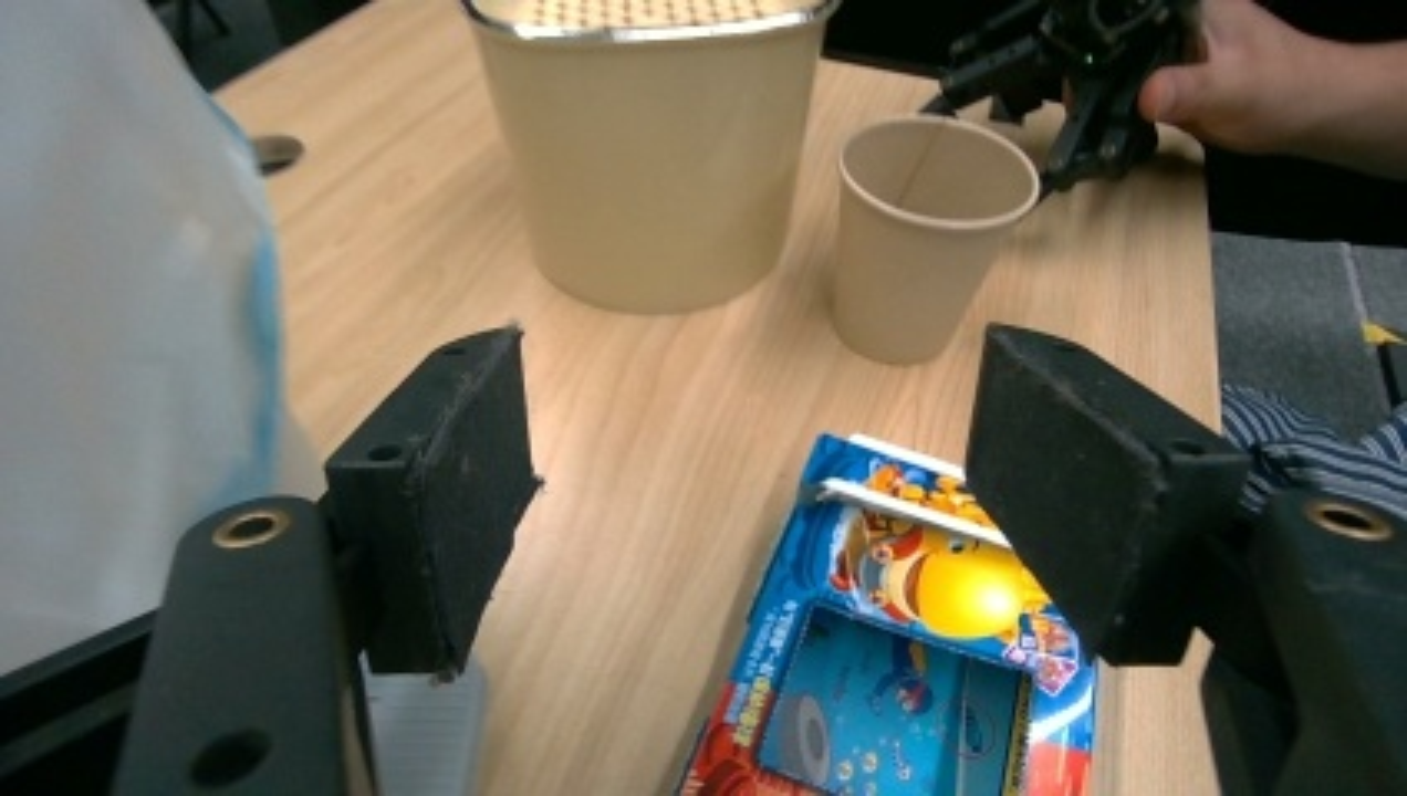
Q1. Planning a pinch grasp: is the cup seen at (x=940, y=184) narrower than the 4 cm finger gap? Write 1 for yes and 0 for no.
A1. 0

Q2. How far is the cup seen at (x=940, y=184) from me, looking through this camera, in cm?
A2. Approximately 31 cm.

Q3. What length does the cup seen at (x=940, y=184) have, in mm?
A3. I make the cup seen at (x=940, y=184) about 98 mm.

